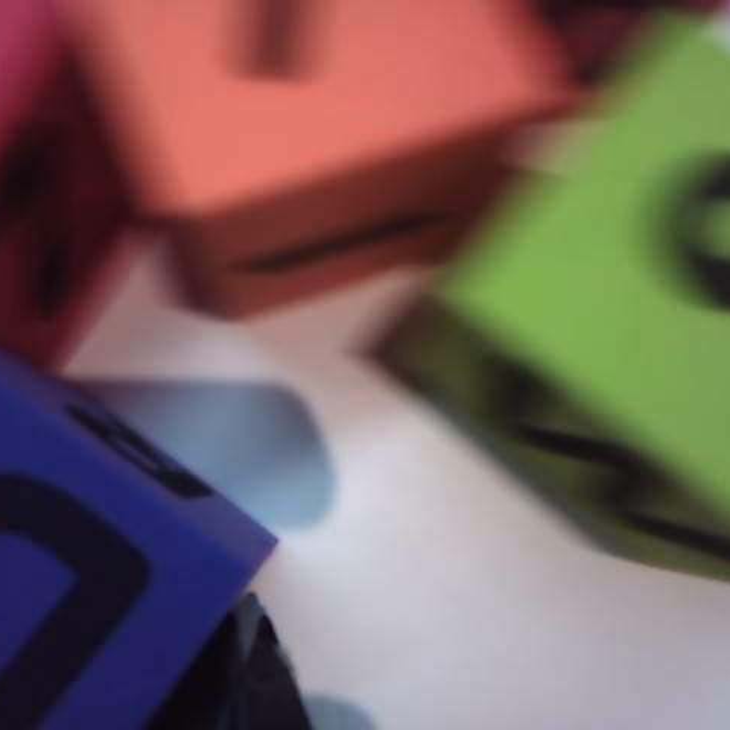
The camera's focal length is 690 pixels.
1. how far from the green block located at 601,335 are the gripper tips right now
Close to 61 mm.
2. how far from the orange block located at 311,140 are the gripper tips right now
Close to 66 mm.
